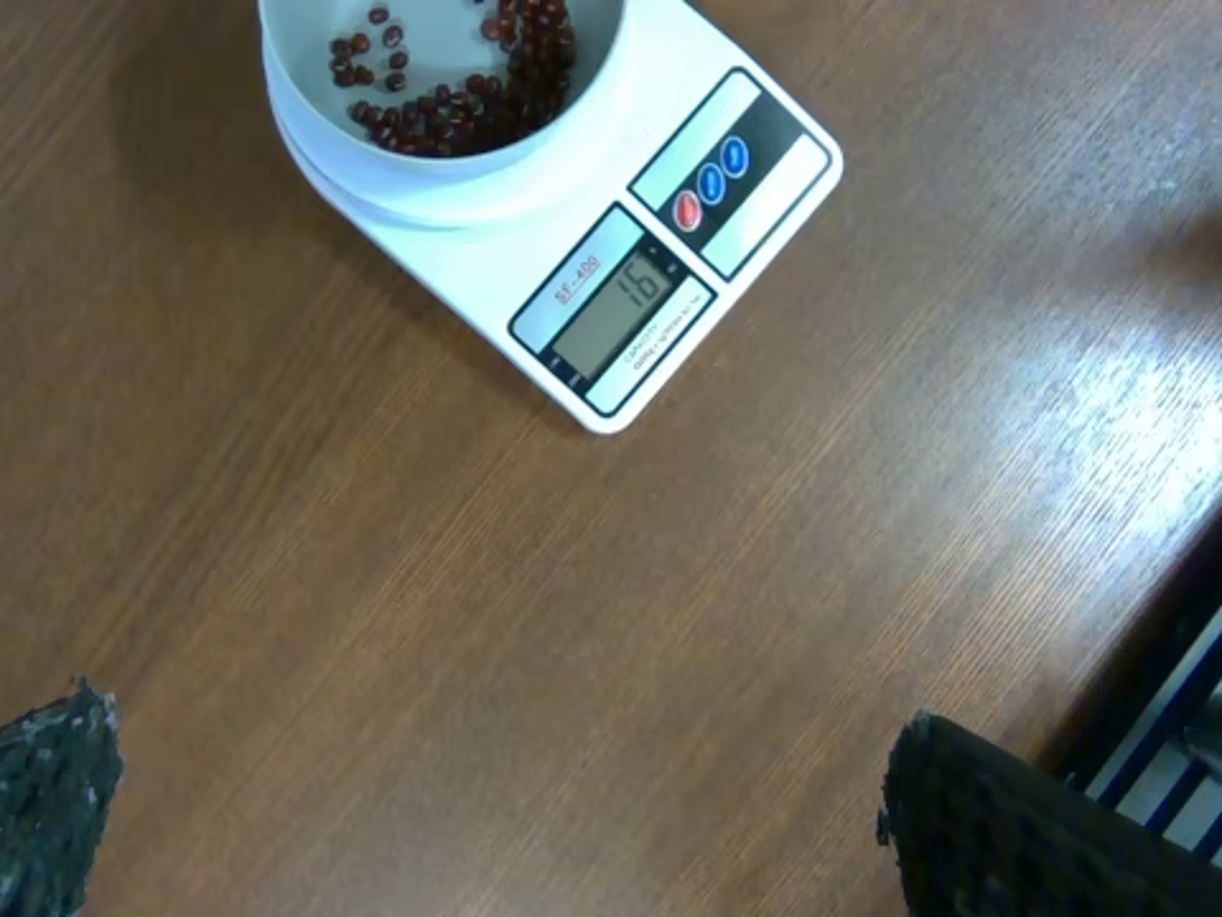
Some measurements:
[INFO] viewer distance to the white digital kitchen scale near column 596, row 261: 33 centimetres
